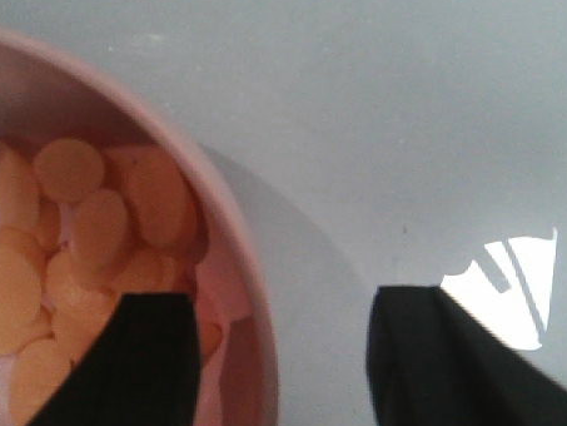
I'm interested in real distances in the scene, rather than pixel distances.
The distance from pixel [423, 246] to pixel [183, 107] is 77 millimetres.
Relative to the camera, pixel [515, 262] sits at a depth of 170 millimetres.
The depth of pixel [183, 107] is 169 millimetres.
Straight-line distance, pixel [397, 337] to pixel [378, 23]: 93 millimetres.
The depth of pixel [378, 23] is 160 millimetres.
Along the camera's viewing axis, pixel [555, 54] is 157 millimetres out.
